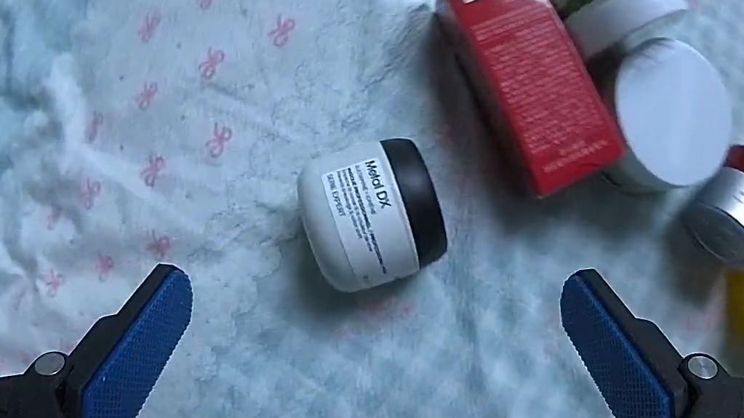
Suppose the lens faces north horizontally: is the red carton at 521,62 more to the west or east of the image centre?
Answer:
east
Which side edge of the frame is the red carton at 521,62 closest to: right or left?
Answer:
right
